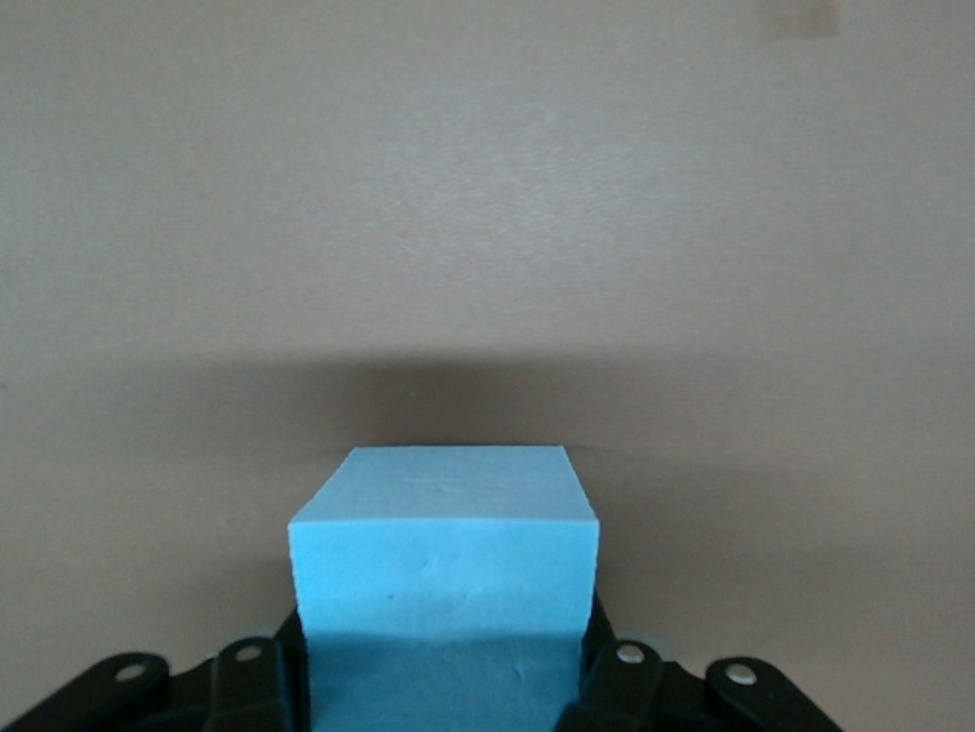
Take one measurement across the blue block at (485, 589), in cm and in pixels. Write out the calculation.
Real span ~ 6.0 cm
Edge pixels: (296, 589), (593, 589)
Span in pixels = 593 - 296 = 297 px
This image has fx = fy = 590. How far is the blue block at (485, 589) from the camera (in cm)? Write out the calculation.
Distance = focal length * real span / span in pixels = 590 * 6.0 / 297 = 11.9 cm
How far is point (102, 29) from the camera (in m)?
0.146
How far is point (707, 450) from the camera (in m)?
0.168
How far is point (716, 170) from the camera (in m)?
0.155
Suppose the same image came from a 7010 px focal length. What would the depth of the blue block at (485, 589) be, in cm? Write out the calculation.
Distance = focal length * real span / span in pixels = 7010 * 6.0 / 297 = 141.6 cm
